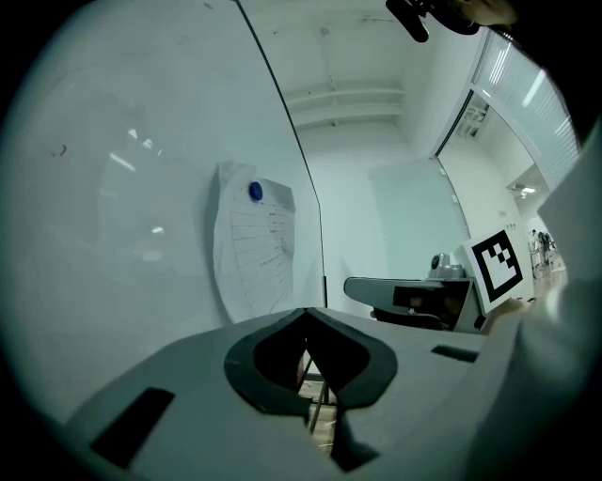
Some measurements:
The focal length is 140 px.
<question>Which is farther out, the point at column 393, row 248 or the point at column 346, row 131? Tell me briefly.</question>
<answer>The point at column 346, row 131 is the more distant one.</answer>
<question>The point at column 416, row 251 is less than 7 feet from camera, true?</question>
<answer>yes</answer>
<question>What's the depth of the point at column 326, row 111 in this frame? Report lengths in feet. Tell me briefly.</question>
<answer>Somewhere near 5.5 feet.</answer>
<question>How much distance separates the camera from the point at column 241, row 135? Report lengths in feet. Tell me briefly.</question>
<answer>Maybe 0.6 feet.</answer>
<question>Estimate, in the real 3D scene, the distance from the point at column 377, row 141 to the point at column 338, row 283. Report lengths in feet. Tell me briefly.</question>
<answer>Best guess: 6.8 feet.</answer>
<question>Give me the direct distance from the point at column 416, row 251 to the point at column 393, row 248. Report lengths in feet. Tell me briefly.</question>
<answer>~0.8 feet</answer>
